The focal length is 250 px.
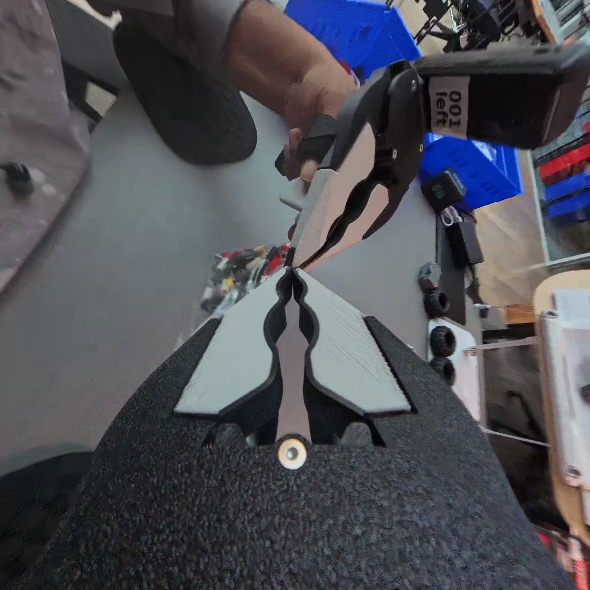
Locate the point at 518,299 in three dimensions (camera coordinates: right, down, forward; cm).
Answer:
(221.8, 4.1, 245.9)

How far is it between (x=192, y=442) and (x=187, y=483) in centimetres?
1.1

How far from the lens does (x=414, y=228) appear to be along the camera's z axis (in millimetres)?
515

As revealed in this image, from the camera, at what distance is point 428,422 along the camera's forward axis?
0.202 ft

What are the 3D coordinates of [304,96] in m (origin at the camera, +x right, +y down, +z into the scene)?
(0.008, -0.155, 0.193)

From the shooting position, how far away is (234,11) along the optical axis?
20.7 cm

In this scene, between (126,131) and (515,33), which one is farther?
(515,33)

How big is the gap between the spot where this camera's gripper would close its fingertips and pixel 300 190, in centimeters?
6.3

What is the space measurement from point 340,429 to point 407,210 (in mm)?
544

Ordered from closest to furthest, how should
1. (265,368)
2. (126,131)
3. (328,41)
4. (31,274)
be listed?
(265,368) → (31,274) → (126,131) → (328,41)

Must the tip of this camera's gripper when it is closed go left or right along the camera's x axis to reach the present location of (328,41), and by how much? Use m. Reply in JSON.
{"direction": "right", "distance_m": 0.057}

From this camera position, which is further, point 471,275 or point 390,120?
point 471,275

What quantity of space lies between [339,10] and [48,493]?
0.64 m

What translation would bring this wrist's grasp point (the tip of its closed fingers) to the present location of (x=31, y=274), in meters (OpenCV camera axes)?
(-0.218, -0.002, 0.052)

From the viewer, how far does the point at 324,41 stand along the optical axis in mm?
407

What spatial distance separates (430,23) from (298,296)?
10.288 feet

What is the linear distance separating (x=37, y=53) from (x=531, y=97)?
33.6cm

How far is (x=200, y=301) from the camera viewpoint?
0.879ft

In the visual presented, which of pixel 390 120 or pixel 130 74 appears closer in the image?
pixel 390 120

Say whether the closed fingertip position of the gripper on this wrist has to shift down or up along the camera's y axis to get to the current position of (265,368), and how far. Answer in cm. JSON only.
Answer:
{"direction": "down", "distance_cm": 3.7}

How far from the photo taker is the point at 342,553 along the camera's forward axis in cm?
4.0

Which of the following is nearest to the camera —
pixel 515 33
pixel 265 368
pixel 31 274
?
pixel 265 368

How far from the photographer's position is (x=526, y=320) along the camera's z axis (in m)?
2.09

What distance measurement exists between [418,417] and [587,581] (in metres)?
0.54

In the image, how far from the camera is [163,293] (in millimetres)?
252

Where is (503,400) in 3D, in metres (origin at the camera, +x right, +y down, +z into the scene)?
(1.640, 0.832, 1.950)

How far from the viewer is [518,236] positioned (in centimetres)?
285.3
